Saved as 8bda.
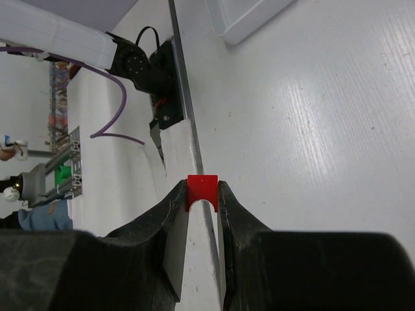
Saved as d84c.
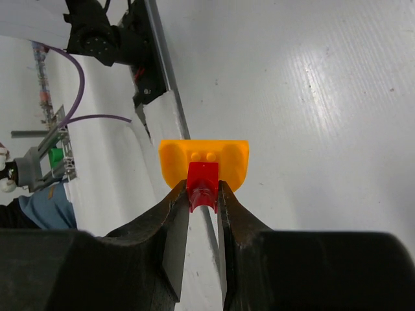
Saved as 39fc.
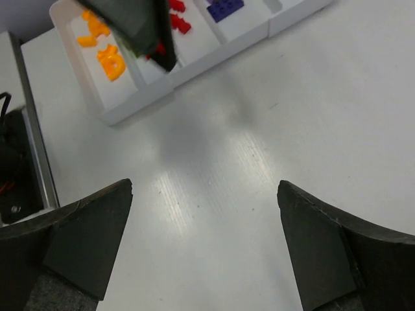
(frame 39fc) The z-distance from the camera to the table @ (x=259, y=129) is 15.2 inches.
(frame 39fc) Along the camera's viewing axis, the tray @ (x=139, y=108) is 16.6 inches out.
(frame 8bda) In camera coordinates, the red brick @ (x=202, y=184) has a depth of 5.4 inches.
